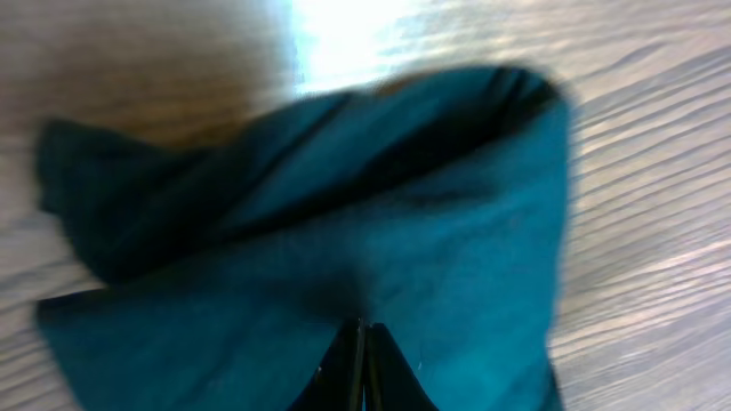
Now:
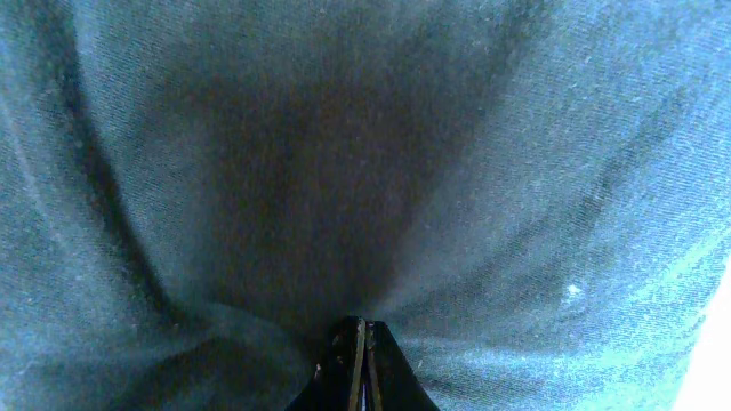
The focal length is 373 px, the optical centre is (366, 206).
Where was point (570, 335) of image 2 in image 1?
out of view
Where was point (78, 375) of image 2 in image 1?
out of view
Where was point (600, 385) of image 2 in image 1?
out of view
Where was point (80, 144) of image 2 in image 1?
out of view
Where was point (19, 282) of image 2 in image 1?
out of view
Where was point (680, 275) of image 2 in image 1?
out of view
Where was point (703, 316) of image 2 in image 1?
out of view
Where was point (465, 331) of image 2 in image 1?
out of view
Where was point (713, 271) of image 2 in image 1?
out of view
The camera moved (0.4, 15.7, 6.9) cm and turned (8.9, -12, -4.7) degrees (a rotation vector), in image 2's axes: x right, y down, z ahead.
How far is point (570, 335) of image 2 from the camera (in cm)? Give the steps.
Match in image 1: out of view, so can't triangulate
Depth ~ 10.1 cm
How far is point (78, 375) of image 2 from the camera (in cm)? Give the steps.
Match in image 1: out of view, so can't triangulate
Depth ~ 9.9 cm
